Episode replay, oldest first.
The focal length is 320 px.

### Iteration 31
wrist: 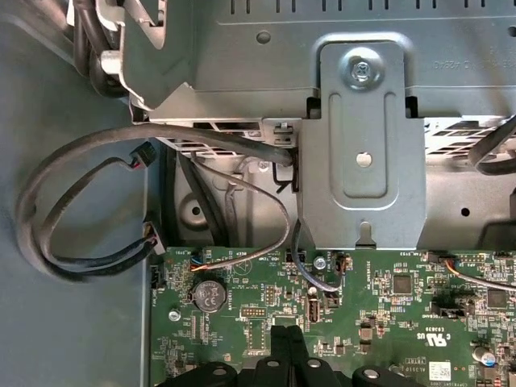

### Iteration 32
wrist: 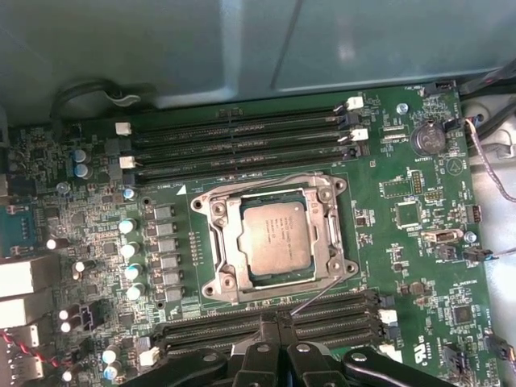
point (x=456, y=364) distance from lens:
20.8 centimeters
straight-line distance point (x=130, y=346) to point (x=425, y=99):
25.7 centimeters
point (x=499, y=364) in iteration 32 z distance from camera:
22.0 centimeters
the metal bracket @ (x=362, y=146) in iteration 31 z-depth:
12.6 centimeters
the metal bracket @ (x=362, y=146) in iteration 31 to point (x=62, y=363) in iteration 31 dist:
14.9 centimeters
